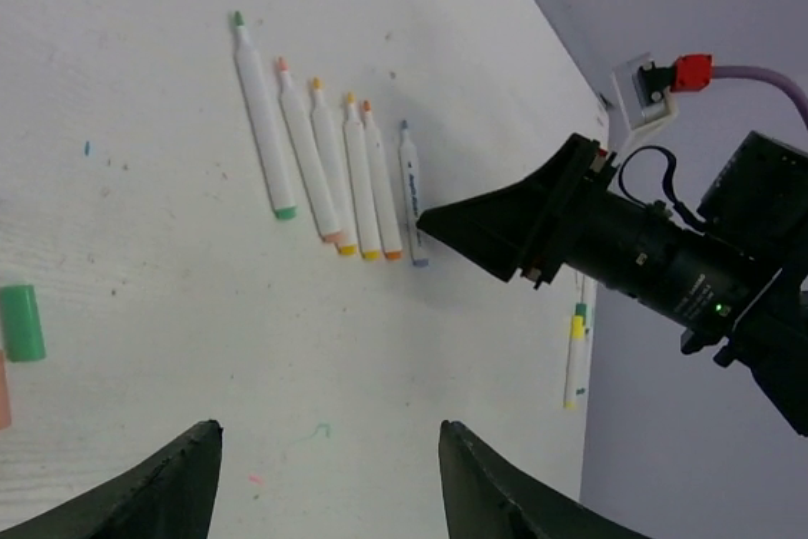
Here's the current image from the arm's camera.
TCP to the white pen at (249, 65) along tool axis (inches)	9.0
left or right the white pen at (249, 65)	left
